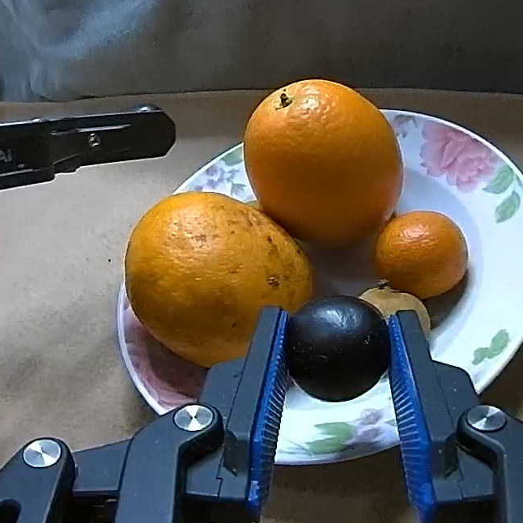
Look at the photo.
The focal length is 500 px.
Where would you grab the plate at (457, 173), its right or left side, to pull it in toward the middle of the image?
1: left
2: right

1

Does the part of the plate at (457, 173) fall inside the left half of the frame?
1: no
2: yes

1

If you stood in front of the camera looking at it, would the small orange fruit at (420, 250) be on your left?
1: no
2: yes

2

